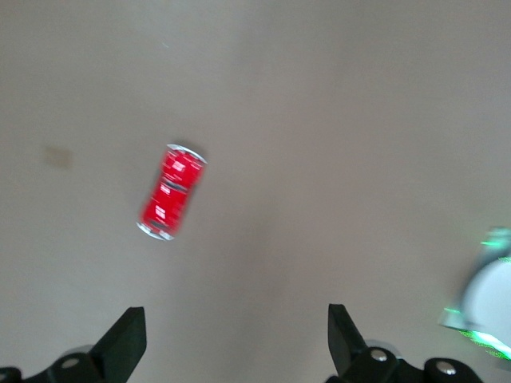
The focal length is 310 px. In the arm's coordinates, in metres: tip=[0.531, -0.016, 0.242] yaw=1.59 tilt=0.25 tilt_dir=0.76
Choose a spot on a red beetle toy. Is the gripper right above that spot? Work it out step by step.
Red beetle toy: pixel (184, 165)
Where the gripper would land: (216, 193)
Gap right in the image ≈ -0.036 m
Gap up in the image ≈ 0.041 m
Image right, in the arm's axes = (cos(yaw), sin(yaw)) = (cos(1.59), sin(1.59)) = (-0.019, 1.000)
Image up, in the arm's axes = (-sin(yaw), cos(yaw)) = (-1.000, -0.019)
Move = gap right · image right + gap up · image up = -0.036 · (-0.019, 1.000) + 0.041 · (-1.000, -0.019) = (-0.040, -0.037) m
Target = tip + move = (0.531, -0.016) + (-0.040, -0.037) = (0.491, -0.053) m
Distance to move = √((-0.040)² + (-0.037)²) = 0.054 m
Lined up (within 0.02 m)? 0.054 ≥ 0.02, so no
